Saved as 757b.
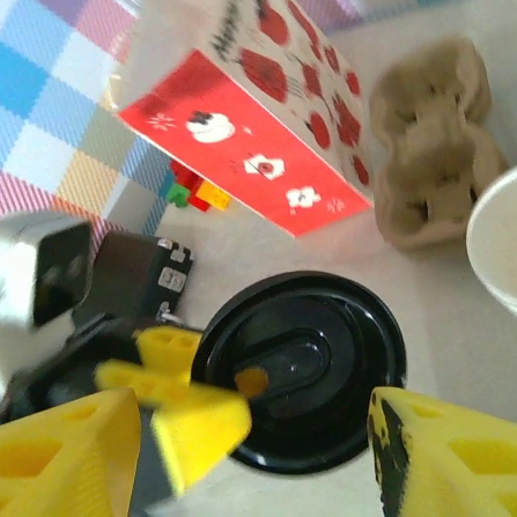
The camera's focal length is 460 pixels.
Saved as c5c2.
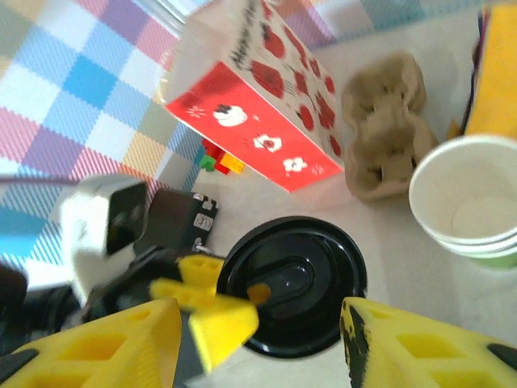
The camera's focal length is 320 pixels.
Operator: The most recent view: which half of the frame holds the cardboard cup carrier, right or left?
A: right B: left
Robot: A
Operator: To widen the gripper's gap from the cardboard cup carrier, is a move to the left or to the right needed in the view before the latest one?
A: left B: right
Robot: A
